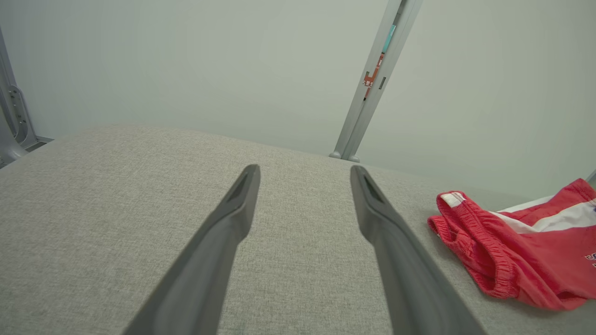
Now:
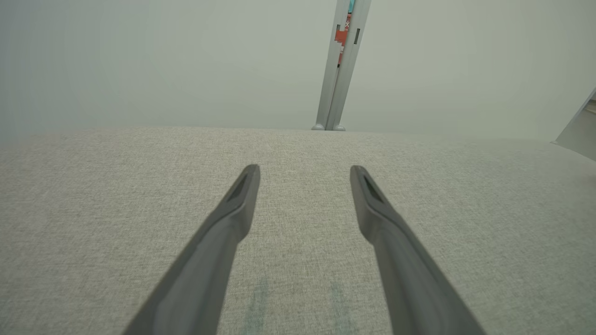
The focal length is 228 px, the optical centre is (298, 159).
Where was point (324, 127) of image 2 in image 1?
[340, 156]
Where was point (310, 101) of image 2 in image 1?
[332, 131]
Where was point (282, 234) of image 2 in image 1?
[303, 232]
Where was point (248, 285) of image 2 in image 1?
[277, 261]
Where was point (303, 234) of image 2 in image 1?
[318, 235]
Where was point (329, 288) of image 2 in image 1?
[333, 275]
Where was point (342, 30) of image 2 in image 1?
[370, 75]
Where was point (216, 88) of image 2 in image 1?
[254, 107]
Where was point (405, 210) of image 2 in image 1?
hidden
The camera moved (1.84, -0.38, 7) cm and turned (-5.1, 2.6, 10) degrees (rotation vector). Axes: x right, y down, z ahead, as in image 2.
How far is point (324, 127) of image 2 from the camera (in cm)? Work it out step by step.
In image 1: (340, 156)
Lens distortion: small
Corrected for the turn = (340, 156) rotated by (5.1, -2.6, -10) degrees = (327, 129)
Shift in x = 327 - 324 = 3 px, too small to triangulate
Depth by eye ≈ 69.2 cm
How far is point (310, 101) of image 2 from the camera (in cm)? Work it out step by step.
In image 1: (332, 131)
Lens distortion: small
Corrected for the turn = (332, 131) rotated by (5.1, -2.6, -10) degrees = (315, 106)
Shift in x = 315 - 310 = 5 px, too small to triangulate
Depth by eye ≈ 63.6 cm
